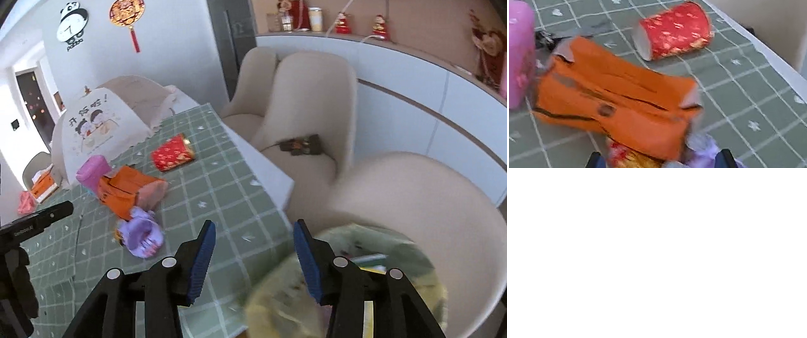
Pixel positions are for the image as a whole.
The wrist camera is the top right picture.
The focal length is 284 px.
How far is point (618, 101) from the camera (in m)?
0.23
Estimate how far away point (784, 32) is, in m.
0.88
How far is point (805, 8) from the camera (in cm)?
80.1
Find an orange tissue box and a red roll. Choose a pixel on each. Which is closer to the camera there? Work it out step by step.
Orange tissue box: pixel (614, 101), depth: about 22.9 cm
Red roll: pixel (675, 29), depth: about 33.5 cm
Depths: 22.9 < 33.5
Closer to the camera: orange tissue box
